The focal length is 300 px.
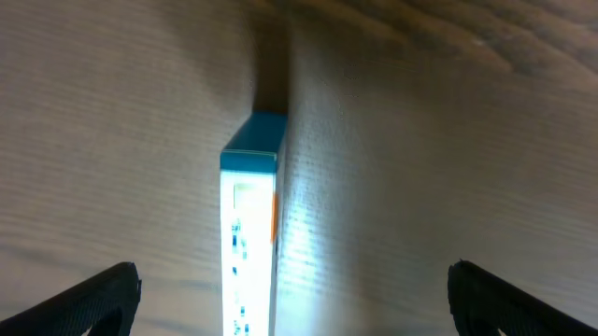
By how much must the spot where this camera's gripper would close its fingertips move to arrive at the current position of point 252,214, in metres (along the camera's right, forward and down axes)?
(-0.017, 0.018, -0.017)

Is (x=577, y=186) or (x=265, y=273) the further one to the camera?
(x=577, y=186)

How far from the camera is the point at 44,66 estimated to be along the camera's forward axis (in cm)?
16.7

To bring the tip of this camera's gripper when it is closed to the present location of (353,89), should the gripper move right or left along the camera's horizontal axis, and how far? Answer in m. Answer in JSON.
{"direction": "right", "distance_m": 0.031}

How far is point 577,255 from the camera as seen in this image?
209 millimetres

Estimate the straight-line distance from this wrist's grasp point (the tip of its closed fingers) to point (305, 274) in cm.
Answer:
12.7

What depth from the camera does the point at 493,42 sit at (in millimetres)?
163

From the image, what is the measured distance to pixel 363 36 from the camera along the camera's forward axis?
162 millimetres

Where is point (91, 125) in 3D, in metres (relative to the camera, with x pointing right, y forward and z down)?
(-0.125, 0.178, -0.026)

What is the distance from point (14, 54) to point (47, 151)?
0.182ft

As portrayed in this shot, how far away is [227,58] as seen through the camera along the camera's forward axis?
166 mm

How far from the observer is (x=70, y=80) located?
17.0cm

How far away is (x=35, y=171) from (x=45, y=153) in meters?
0.015

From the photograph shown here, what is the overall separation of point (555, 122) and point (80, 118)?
281 millimetres

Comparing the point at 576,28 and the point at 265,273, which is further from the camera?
the point at 576,28

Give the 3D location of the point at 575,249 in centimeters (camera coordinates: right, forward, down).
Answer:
(19.0, 20.8, 5.6)

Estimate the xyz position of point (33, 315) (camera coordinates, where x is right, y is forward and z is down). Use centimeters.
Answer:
(-5.4, 6.1, 3.0)

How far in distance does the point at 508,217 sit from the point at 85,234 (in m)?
0.284

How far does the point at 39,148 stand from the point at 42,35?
6.6 cm

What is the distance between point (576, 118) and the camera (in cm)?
17.7

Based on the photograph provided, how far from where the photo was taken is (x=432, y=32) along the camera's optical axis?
0.530ft

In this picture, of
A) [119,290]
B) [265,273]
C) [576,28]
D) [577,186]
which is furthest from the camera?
[577,186]

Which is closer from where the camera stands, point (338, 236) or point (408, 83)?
point (408, 83)

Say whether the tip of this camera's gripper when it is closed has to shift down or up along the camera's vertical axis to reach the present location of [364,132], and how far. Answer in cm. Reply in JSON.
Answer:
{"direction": "up", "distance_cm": 5.5}

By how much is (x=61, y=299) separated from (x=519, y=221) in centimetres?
24.0

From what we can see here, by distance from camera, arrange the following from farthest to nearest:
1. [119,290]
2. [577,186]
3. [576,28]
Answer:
1. [577,186]
2. [576,28]
3. [119,290]

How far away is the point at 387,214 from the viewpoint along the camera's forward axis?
0.199 meters
